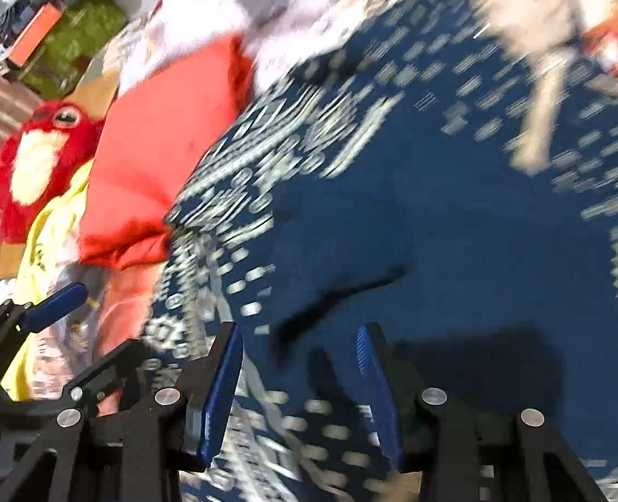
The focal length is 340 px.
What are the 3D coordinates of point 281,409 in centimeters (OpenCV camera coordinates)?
(-1.5, 8.9, 17.5)

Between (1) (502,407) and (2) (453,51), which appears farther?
(2) (453,51)

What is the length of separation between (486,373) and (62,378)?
1.364ft

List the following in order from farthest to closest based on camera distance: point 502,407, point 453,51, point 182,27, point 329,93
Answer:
point 182,27, point 329,93, point 453,51, point 502,407

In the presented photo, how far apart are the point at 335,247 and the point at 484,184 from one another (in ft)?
0.33

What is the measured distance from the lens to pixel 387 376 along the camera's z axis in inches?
3.39

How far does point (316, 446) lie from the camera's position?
161 mm

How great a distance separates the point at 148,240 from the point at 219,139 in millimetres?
135

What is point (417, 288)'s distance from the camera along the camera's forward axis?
18.3 centimetres

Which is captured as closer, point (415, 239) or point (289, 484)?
point (289, 484)

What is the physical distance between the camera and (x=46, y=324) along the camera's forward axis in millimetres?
180

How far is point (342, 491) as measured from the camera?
14.4 cm

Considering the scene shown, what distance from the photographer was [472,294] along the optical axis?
0.562 feet

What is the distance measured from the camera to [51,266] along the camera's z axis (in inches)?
13.40

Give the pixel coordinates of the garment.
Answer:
[497,227]

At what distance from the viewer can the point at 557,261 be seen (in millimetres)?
161

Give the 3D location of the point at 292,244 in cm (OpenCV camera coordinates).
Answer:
(-1.1, -0.4, 21.3)

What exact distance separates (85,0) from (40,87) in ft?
1.52
